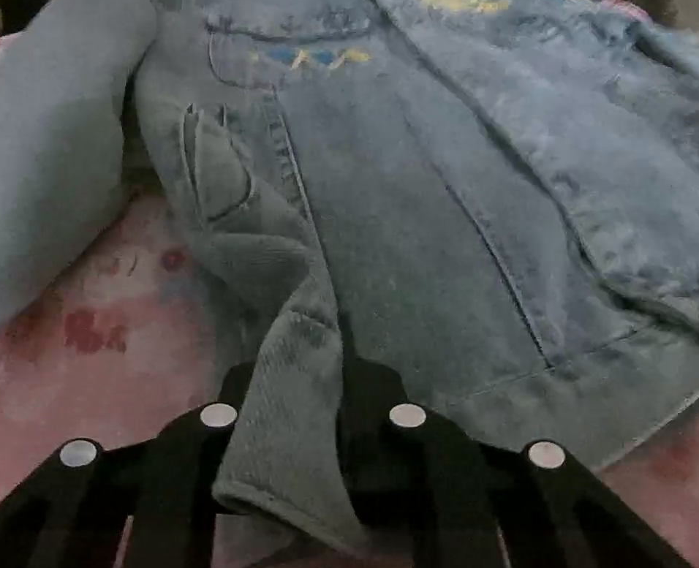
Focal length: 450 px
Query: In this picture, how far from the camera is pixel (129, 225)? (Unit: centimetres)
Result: 19.5 centimetres
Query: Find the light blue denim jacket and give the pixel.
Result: (381, 161)
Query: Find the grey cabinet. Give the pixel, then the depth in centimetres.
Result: Not in this picture
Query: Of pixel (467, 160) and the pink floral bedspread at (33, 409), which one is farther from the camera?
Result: Pixel (467, 160)
